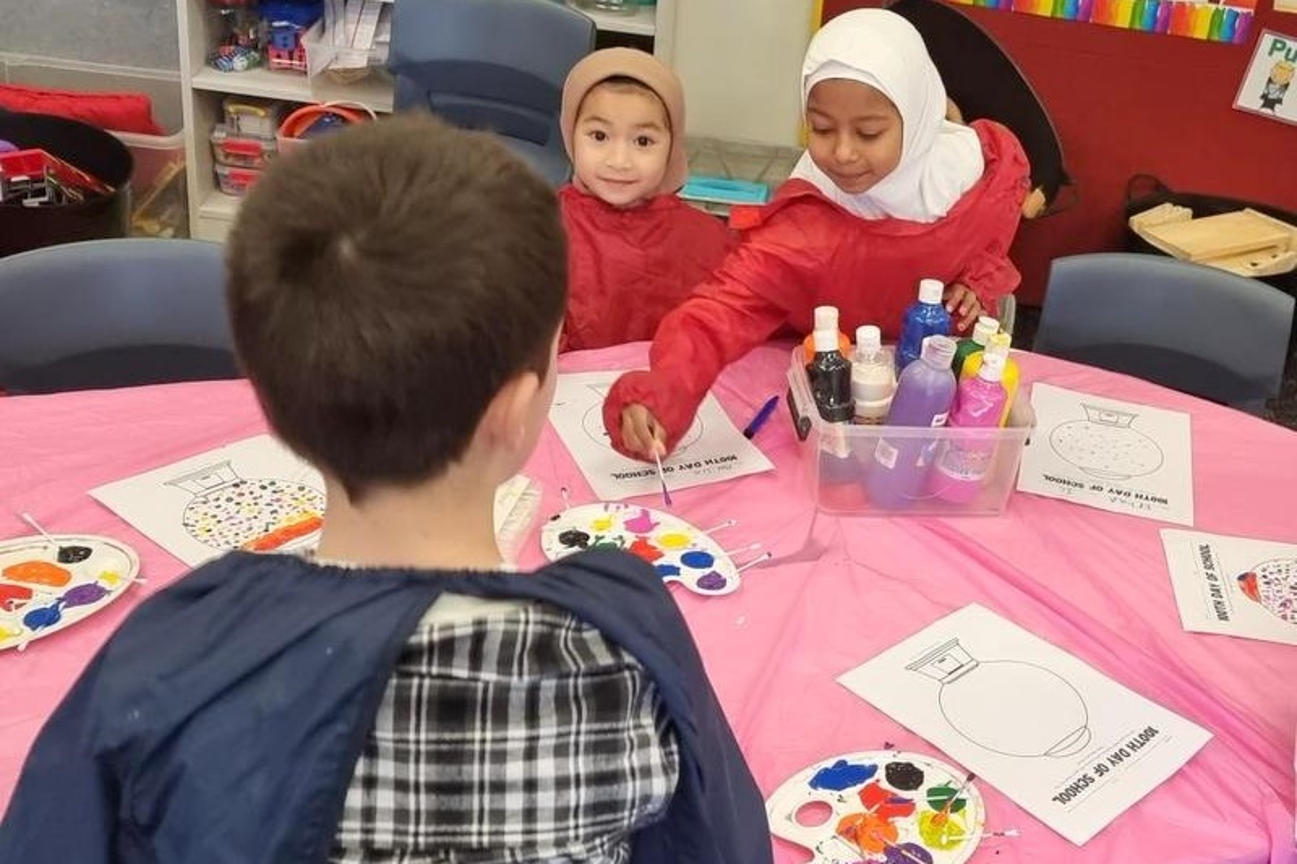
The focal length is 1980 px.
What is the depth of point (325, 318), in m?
1.365
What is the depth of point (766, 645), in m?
1.915
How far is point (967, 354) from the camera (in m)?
2.117
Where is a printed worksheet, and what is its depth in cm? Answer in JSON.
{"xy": [1030, 718], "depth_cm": 184.8}
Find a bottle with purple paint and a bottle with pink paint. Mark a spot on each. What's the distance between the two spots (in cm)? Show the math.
Bottle with purple paint: at (913, 410), depth ~ 209.3 cm
Bottle with pink paint: at (971, 449), depth ~ 210.0 cm
Gap in the image plane ~ 7.5 cm
Depth gap = 210.0 - 209.3 = 0.7 cm
Total distance = sqrt(gap in the image plane**2 + depth gap**2) = sqrt(7.5**2 + 0.7**2) = 7.5 cm
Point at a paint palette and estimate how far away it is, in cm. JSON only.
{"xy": [644, 542], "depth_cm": 203.7}
